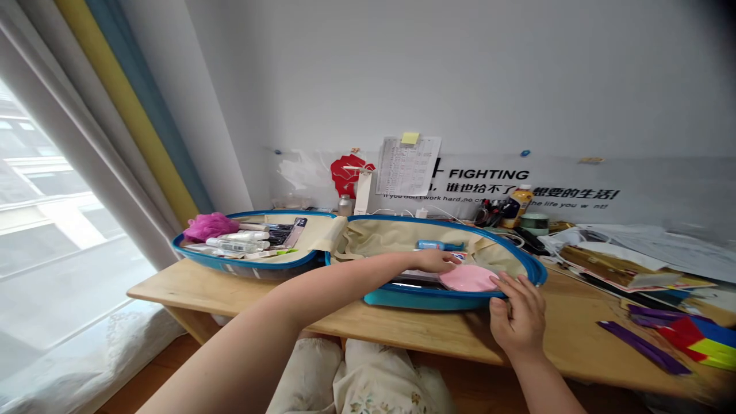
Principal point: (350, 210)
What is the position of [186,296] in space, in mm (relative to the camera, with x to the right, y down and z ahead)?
(-354, 246, 391)

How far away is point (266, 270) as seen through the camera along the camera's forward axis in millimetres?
377

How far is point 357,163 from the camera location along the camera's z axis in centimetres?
75.5

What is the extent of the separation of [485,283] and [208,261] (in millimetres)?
571

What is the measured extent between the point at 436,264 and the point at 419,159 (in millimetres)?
565

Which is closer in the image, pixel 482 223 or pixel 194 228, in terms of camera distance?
pixel 194 228

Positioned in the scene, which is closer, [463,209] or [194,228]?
[194,228]

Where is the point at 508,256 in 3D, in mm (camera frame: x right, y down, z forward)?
(371, 144, 430)

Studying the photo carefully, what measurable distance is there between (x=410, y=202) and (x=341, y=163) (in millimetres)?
392

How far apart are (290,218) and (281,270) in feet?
0.978

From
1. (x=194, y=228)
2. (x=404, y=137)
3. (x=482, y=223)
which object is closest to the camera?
(x=194, y=228)

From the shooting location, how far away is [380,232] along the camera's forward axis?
1.942ft

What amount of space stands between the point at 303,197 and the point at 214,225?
0.442 meters

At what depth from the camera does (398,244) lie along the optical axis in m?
0.577

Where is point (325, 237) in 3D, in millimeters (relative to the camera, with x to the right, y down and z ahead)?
(-63, 85, 439)

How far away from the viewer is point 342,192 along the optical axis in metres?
0.844

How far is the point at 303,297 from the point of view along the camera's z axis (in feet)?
0.627

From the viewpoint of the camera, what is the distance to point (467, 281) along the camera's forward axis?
34.3cm

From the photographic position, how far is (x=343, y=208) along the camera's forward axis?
2.696 ft

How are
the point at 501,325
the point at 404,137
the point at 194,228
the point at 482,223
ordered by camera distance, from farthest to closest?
the point at 482,223 → the point at 404,137 → the point at 194,228 → the point at 501,325

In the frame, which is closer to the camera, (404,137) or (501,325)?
(501,325)

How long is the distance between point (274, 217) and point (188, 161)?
0.412m

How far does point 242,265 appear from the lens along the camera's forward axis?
37.1 cm
